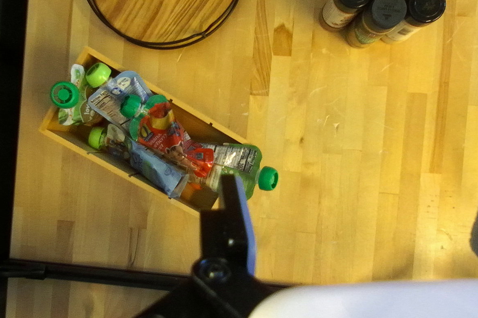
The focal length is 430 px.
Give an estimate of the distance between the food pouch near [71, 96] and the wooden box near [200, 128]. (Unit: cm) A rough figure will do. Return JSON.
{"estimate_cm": 19}
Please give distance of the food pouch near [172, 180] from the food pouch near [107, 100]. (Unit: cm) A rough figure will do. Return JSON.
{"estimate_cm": 14}
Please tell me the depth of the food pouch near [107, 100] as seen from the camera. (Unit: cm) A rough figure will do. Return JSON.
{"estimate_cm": 57}
